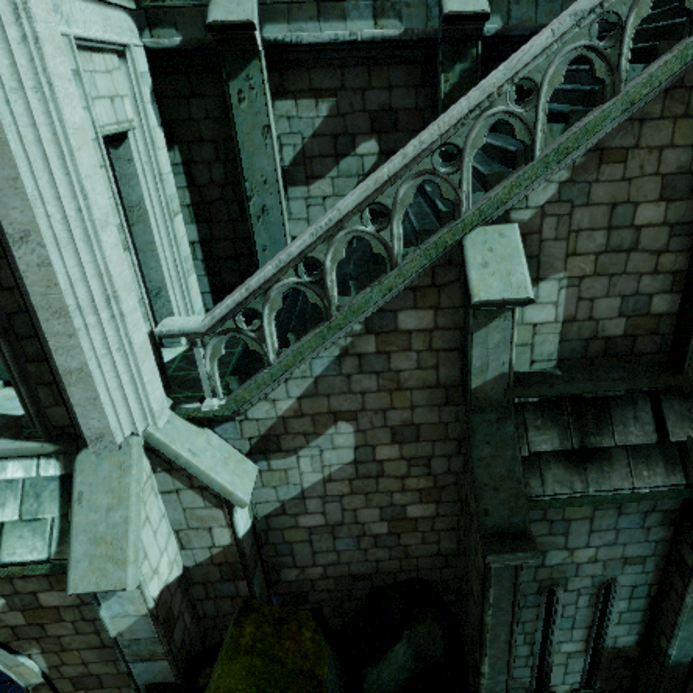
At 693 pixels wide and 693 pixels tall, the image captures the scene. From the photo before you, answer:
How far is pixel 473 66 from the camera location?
24.0ft

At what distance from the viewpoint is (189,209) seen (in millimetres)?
8852

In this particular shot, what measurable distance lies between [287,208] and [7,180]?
429cm

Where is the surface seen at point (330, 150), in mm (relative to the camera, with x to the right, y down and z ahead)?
(-244, -3301, 8261)

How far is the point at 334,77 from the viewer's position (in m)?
7.73

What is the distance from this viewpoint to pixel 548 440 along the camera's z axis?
6.94 m

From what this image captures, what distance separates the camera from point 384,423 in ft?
25.7

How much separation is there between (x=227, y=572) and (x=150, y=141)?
266 inches

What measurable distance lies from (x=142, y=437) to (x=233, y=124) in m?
4.87

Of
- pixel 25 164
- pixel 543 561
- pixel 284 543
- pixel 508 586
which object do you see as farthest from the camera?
pixel 284 543

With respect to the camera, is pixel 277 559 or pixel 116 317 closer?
pixel 116 317

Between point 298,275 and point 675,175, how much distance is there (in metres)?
5.01

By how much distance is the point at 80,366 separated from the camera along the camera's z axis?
20.5 feet

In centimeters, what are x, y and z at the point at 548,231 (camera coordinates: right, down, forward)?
(269, -153, 628)

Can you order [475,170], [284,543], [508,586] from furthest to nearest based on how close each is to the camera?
[284,543] → [508,586] → [475,170]

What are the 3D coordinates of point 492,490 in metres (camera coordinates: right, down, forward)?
(2.05, 1.98, 6.87)

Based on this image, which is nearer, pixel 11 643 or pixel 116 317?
pixel 116 317

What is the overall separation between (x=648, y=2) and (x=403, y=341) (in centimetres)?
493

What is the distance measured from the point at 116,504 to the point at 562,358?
6365 mm

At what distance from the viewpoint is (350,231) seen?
6.27 meters

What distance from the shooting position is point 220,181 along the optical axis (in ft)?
28.2

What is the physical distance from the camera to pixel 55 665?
8.41 metres
